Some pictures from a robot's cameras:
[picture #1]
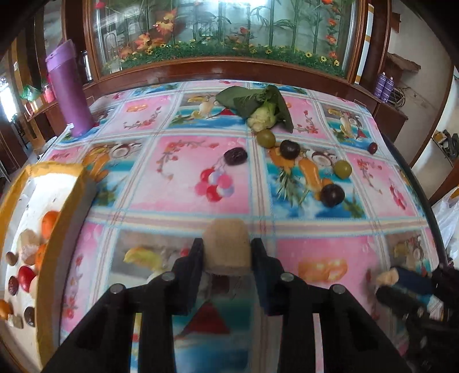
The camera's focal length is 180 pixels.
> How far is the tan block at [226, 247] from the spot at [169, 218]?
7.8 cm
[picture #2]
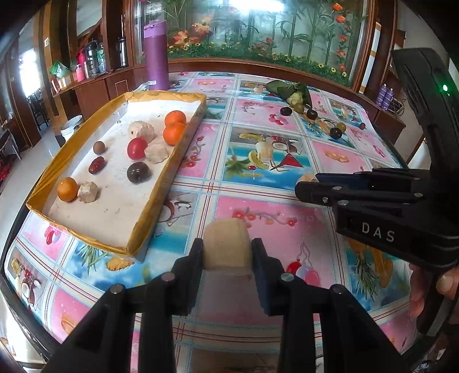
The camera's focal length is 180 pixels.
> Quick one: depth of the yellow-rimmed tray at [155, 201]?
14.7 cm
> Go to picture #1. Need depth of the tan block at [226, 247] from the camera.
10.0 cm
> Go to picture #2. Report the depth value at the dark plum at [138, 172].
18.0 cm
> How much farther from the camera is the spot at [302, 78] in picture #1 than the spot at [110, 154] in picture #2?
61.7 cm
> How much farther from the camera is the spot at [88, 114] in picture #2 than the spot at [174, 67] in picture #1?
27.8 cm
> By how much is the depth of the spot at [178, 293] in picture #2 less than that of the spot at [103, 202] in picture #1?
9.6 cm
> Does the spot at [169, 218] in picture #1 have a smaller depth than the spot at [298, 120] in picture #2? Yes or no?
yes
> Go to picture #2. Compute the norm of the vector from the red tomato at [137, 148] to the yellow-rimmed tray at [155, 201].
10.1 cm
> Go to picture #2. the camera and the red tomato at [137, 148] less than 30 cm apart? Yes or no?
yes
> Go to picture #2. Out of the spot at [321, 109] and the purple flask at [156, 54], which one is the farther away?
the spot at [321, 109]
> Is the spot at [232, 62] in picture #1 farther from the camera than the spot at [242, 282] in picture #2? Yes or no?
yes
